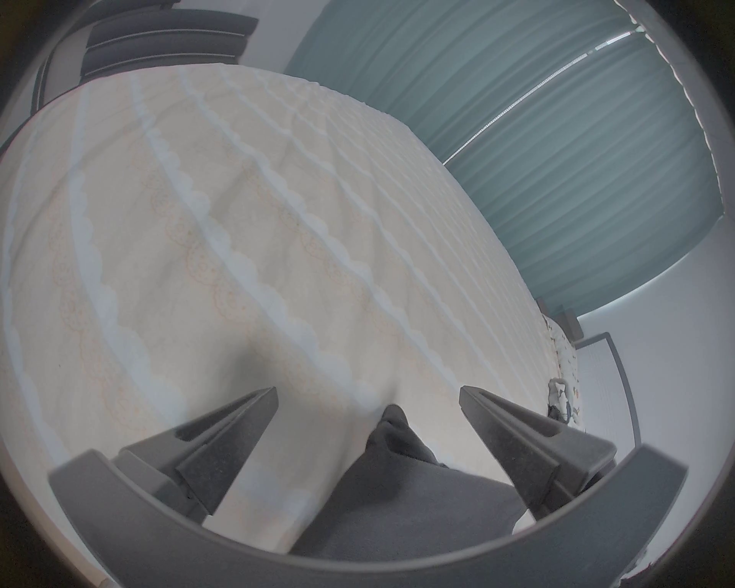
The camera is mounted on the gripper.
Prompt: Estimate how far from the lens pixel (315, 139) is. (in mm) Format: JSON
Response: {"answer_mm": 225}

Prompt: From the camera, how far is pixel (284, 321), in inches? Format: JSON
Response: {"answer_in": 4.5}

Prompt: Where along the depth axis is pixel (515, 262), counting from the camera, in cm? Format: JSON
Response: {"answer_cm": 131.5}

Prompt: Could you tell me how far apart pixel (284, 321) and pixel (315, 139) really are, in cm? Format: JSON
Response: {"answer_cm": 25.5}

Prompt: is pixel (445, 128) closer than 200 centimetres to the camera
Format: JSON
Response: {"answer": true}

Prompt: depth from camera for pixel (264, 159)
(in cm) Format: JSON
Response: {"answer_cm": 15.4}

